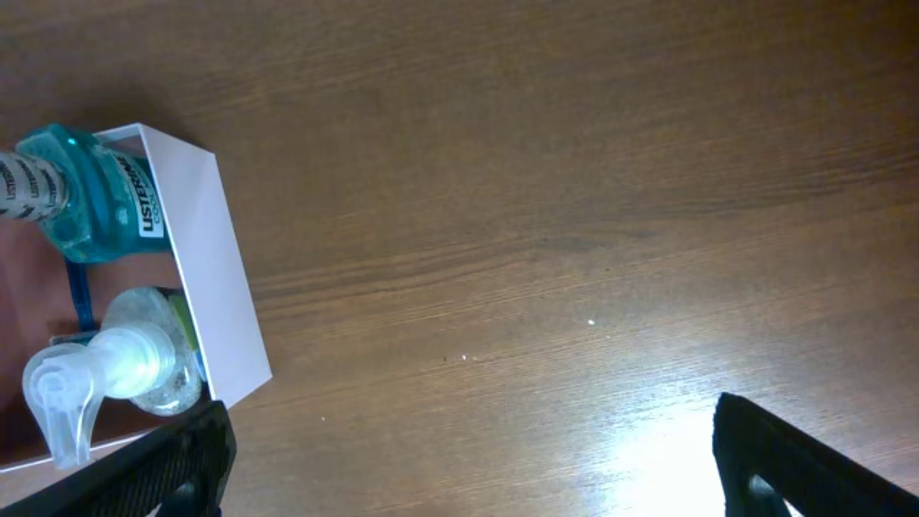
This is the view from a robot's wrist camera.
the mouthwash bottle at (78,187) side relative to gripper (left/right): Left
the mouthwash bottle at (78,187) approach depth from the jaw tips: 0.165m
